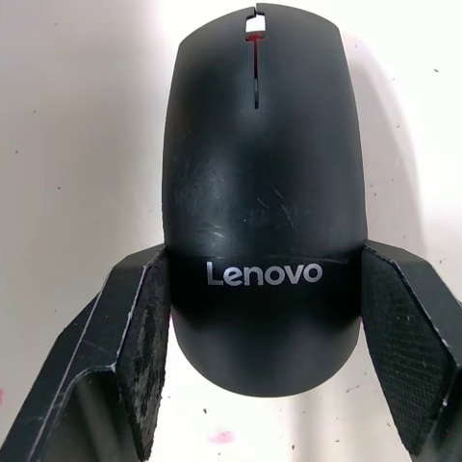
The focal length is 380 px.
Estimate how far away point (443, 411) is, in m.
0.058
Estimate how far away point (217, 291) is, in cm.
8.5
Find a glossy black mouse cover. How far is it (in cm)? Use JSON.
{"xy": [264, 206], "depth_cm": 8.5}
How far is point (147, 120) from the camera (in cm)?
13.3
